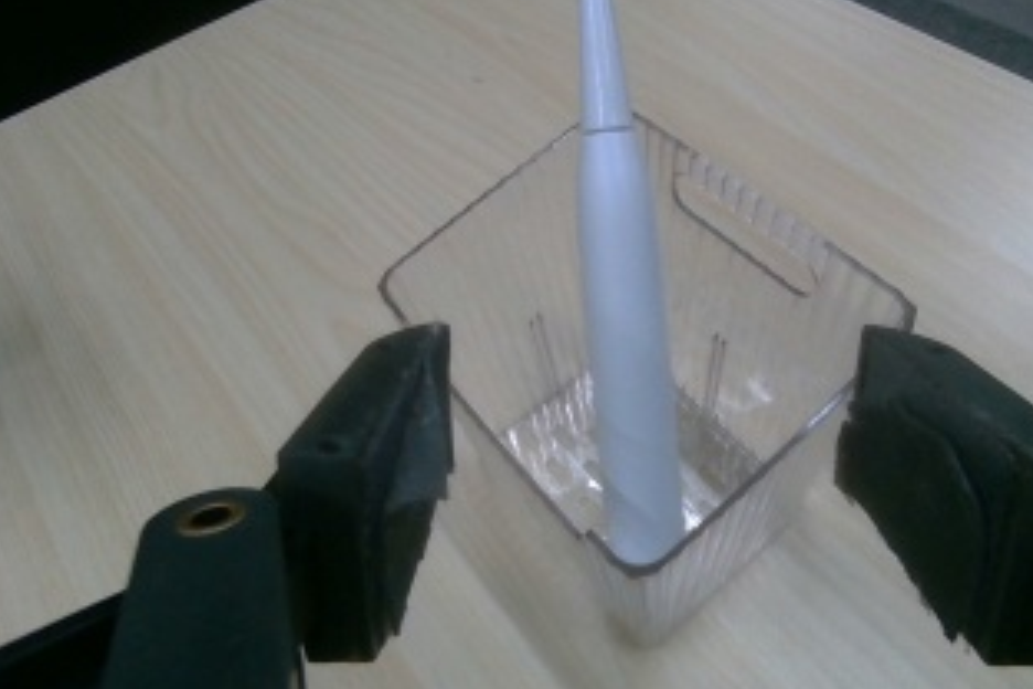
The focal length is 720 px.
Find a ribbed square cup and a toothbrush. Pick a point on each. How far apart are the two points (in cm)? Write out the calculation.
Ribbed square cup: pixel (779, 326), depth ≈ 21.1 cm
Toothbrush: pixel (624, 309), depth ≈ 20.7 cm
Gap across the image ≈ 4.6 cm
Depth gap = 21.1 - 20.7 = 0.4 cm
Straight-line distance = √(gap across the image² + depth gap²) = √(4.6² + 0.4²) = 4.6 cm
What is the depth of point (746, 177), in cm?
35.5
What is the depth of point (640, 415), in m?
0.210
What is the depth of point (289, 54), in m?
0.450
